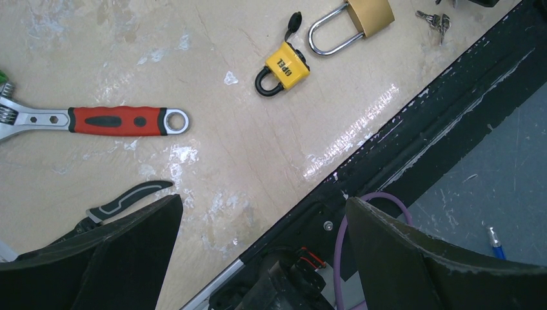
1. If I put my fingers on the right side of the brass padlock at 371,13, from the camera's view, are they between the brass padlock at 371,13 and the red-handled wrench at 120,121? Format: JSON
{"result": "no"}
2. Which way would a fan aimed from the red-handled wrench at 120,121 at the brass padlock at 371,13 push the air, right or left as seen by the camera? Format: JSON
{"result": "right"}
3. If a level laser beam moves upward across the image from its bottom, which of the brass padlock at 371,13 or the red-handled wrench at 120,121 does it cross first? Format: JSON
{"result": "the red-handled wrench"}
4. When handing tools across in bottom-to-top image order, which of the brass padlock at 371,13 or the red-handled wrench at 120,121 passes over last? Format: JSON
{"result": "the brass padlock"}
